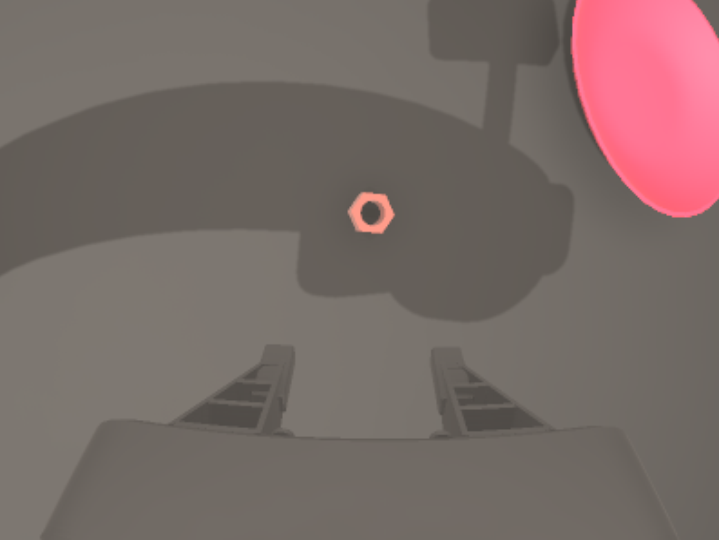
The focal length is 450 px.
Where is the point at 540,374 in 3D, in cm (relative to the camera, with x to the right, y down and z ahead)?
(11.3, 6.6, 26.4)

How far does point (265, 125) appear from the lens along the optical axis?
0.22 m

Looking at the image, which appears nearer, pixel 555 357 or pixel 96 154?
pixel 96 154

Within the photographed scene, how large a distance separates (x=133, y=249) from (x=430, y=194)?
0.518ft

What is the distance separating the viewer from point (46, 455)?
0.684 feet

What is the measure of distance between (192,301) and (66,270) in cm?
7.2

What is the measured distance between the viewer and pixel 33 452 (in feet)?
0.68

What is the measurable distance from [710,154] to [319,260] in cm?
29.3

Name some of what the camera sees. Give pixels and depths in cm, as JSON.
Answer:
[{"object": "nut", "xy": [379, 203], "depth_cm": 22.5}, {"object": "bowl", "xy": [654, 87], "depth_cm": 25.9}]

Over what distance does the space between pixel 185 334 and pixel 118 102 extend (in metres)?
0.12

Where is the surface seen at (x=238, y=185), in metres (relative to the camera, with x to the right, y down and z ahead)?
(-0.061, -0.041, 0.217)

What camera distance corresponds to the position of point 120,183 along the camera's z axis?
8.06 inches

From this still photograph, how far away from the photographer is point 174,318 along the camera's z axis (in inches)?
8.56

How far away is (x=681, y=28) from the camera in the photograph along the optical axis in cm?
24.4

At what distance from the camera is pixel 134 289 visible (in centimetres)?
21.2

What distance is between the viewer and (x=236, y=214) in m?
0.22
